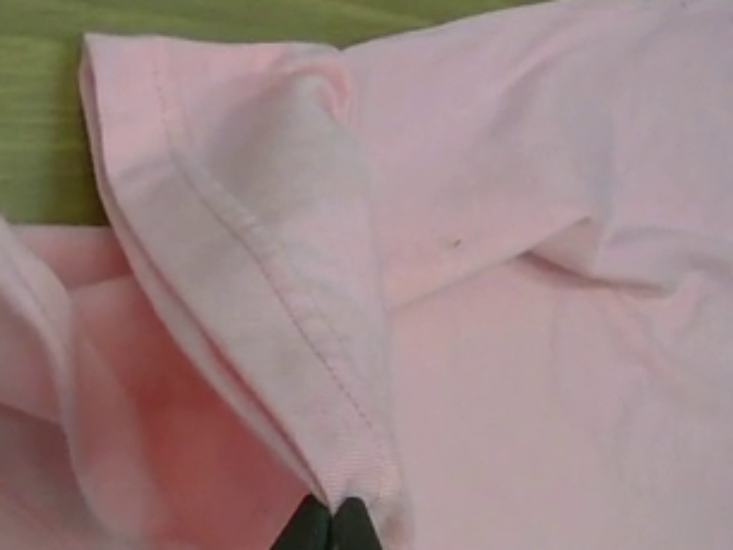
(1) In this image, which is closer: the point at (142, 138) or the point at (489, 361)?
Solution: That would be the point at (142, 138).
(2) From this vantage point, how far off is the point at (258, 522)? I need it in cm.
Solution: It's roughly 19.1 centimeters from the lens.
(3) please estimate depth for the point at (508, 395)
I need it in cm.
Solution: The camera is 31.4 centimeters from the point at (508, 395).
(4) What distance is there between the point at (142, 138) and the point at (284, 397)? I need it in cm.
Solution: Around 9.5 centimeters.
(5) What's the z-distance of the point at (592, 205) from the camera? I need it in cm.
Solution: Depth: 32.3 centimeters.
